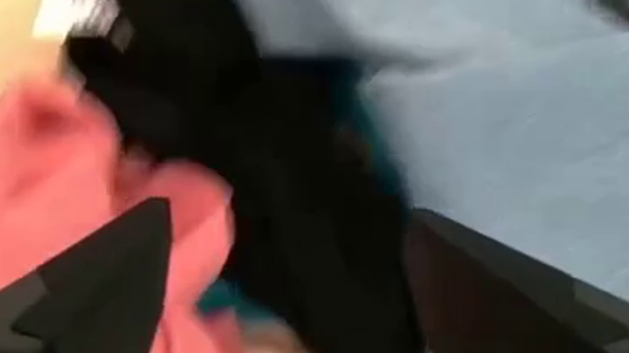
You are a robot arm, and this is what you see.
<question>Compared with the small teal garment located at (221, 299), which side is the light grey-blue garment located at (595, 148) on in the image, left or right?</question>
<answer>Right</answer>
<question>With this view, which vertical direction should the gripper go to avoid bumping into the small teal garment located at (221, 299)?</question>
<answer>Up</answer>
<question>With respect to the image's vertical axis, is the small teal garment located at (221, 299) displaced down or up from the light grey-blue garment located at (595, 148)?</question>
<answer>Down</answer>
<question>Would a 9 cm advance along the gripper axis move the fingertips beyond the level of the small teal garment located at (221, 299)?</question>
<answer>No</answer>
